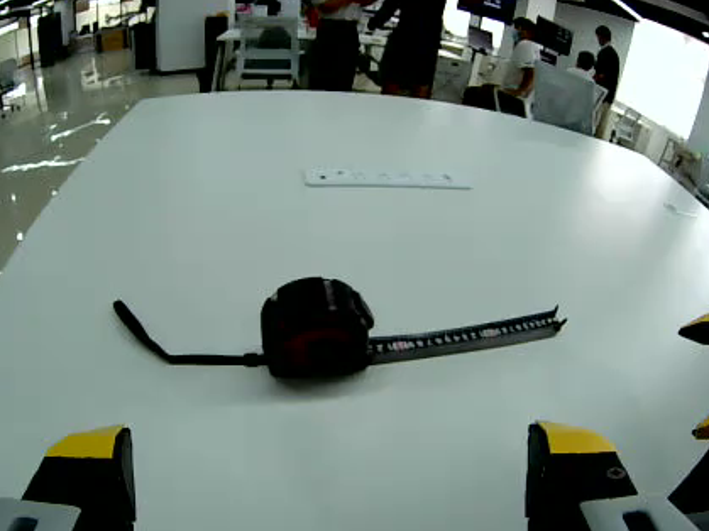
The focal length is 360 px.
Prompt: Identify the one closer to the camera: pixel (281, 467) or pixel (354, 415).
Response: pixel (281, 467)

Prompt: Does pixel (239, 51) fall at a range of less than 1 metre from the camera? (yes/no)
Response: no

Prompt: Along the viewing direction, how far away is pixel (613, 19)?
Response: 3.95 metres

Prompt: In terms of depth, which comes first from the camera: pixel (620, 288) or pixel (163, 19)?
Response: pixel (620, 288)

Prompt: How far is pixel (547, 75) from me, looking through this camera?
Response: 1.30 metres

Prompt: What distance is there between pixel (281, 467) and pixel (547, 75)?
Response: 1.75 metres

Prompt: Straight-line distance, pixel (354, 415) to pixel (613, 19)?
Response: 7.36 metres

